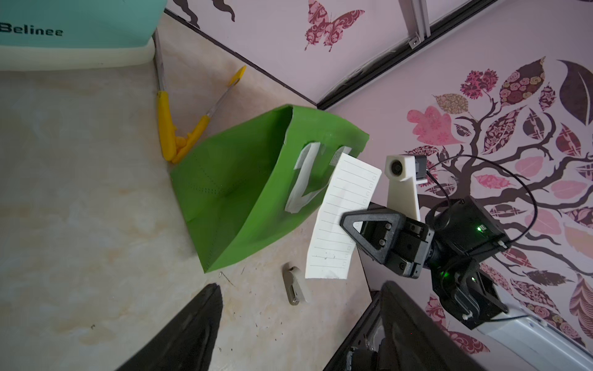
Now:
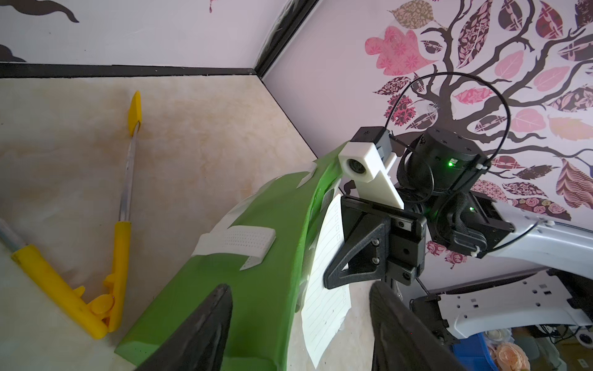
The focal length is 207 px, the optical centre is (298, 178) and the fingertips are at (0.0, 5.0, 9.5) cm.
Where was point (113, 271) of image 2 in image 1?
[192, 133]
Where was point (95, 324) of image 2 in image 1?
[173, 148]
